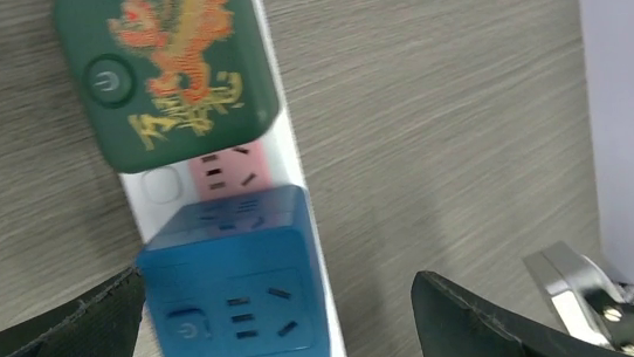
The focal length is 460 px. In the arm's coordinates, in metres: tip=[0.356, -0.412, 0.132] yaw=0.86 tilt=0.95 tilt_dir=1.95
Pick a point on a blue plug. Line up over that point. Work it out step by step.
Blue plug: at (235, 296)
Where the gripper would land: (282, 278)
Gap right in the picture ≈ -0.013 m
Gap up in the picture ≈ -0.006 m
Picture right, in the arm's axes = (cos(yaw), sin(yaw)) = (cos(0.86), sin(0.86)) = (0.652, 0.758)
Picture up, in the arm's axes = (-sin(yaw), cos(yaw)) = (-0.758, 0.652)
Move = gap right * picture right + gap up * picture up = -0.013 * (0.652, 0.758) + (-0.006) * (-0.758, 0.652) = (-0.004, -0.014) m
Goal = tip + move = (0.356, -0.412) + (-0.004, -0.014) = (0.352, -0.426) m
Distance to move = sqrt((-0.004)^2 + (-0.014)^2) = 0.015 m
Lined up to begin with (within 0.02 m)? 0.015 < 0.02, so yes
